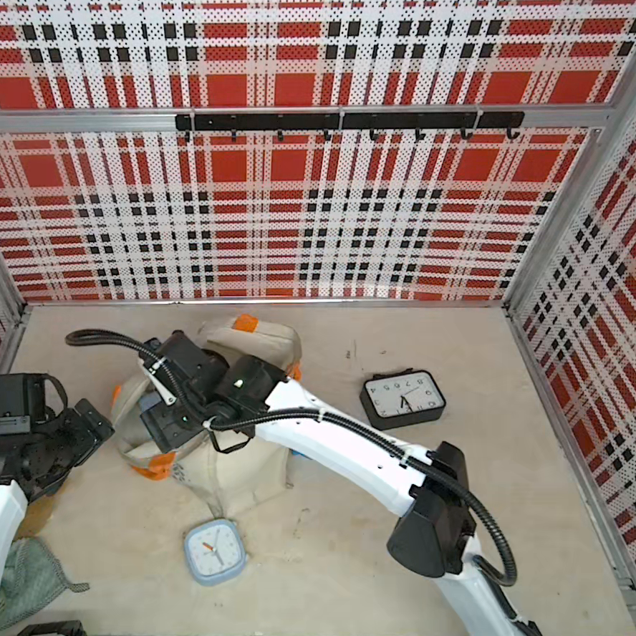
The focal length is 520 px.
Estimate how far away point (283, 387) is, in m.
0.576
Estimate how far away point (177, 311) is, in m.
1.260
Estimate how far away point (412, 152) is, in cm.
99.0
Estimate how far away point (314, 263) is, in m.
1.219
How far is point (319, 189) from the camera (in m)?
1.056
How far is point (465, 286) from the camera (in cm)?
123.9
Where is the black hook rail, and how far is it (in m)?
(372, 121), 0.886 m
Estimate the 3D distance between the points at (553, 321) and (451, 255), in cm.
25.6
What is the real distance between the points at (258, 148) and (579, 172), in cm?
60.1
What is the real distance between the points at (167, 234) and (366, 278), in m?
0.479
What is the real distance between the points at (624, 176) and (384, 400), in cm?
57.1
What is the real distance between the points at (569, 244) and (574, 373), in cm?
26.3
